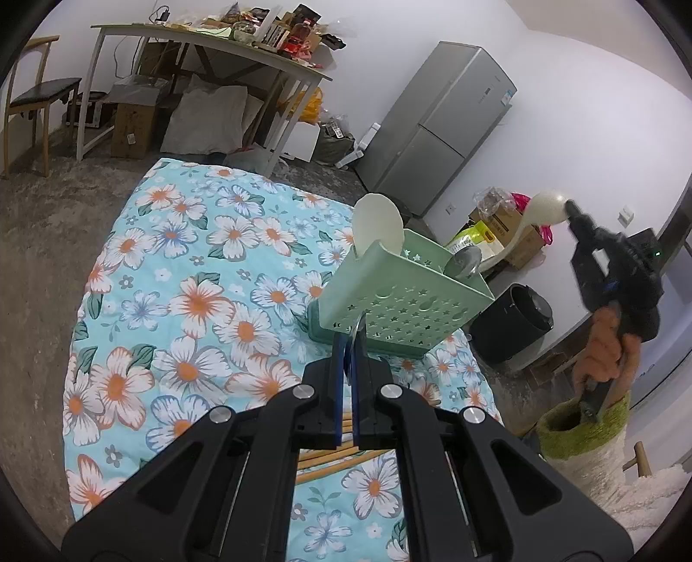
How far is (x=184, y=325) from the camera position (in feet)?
0.675

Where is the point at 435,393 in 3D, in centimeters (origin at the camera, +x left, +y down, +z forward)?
(-12.4, 16.7, 33.6)

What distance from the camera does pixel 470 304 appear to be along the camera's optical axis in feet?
0.961

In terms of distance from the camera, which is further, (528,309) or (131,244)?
(528,309)

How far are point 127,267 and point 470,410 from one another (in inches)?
12.14

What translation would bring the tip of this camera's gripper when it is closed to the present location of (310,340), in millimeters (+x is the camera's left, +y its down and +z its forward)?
(40, 37, 154)

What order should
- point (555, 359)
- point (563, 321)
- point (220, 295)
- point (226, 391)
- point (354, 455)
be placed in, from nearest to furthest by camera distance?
point (226, 391), point (354, 455), point (220, 295), point (563, 321), point (555, 359)

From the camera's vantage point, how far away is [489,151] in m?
1.940

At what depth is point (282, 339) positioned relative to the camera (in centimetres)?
25.7

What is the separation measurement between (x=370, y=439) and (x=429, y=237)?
237.4cm

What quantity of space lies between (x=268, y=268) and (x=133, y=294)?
0.165m

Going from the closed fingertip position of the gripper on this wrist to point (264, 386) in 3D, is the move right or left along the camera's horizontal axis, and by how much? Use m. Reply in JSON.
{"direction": "left", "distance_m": 0.074}

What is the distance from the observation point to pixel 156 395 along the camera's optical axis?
14.9 cm

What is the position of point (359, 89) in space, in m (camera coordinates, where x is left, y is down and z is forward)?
(-0.105, -1.668, 1.962)

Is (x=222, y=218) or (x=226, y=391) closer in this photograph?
(x=226, y=391)

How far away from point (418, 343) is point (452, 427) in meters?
0.286

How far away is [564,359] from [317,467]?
249.2 cm

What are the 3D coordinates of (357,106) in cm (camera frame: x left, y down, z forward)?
(-9.1, -154.0, 207.7)

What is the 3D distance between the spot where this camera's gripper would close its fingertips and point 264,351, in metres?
0.138

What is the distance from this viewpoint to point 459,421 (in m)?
0.066

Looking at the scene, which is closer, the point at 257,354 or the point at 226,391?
the point at 226,391

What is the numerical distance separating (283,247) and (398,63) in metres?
2.436

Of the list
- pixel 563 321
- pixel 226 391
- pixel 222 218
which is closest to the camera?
pixel 226 391

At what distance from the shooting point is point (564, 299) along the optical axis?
1.301 metres

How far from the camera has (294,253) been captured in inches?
14.29

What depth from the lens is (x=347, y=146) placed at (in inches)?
83.80

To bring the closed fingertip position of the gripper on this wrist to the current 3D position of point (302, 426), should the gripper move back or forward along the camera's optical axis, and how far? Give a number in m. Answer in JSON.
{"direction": "back", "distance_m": 0.062}
